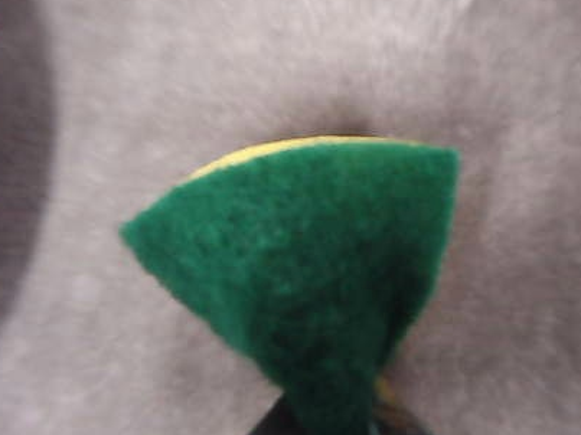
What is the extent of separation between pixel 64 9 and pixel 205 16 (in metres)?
0.035

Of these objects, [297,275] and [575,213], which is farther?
[575,213]

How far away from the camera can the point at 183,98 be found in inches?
6.13

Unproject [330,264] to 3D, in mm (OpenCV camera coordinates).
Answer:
(6, 7, 100)

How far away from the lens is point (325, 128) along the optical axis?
147 mm

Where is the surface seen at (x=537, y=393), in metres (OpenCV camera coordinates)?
(0.052, 0.037, 0.131)

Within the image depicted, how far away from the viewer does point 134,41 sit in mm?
160

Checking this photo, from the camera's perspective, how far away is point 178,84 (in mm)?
156

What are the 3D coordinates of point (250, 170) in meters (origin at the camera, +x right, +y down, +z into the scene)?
(-0.006, -0.007, 0.105)

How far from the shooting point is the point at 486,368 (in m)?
0.134

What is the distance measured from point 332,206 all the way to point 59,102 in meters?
0.090

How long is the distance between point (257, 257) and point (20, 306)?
0.084m

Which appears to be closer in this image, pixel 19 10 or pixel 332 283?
pixel 332 283

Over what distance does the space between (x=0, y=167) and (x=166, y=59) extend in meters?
0.048

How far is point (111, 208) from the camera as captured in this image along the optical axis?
6.18 inches

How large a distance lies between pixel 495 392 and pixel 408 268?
0.149 ft

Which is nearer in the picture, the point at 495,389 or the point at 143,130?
the point at 495,389

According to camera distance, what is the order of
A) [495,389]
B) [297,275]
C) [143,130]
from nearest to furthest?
1. [297,275]
2. [495,389]
3. [143,130]

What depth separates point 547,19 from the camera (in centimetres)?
13.9

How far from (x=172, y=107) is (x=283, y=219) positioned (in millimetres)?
66

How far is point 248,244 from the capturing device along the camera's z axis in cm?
10.2

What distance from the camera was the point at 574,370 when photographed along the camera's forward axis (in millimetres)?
130

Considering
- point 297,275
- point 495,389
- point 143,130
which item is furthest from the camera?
point 143,130
